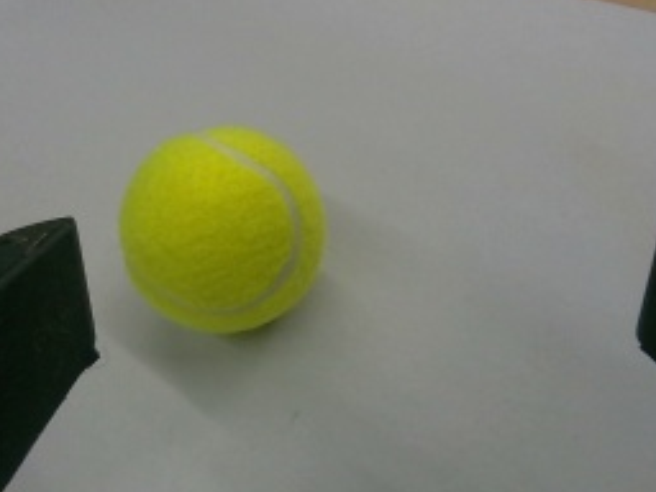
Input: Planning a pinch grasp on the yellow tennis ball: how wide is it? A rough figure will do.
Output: 6cm
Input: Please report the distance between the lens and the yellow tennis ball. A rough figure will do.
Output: 15cm
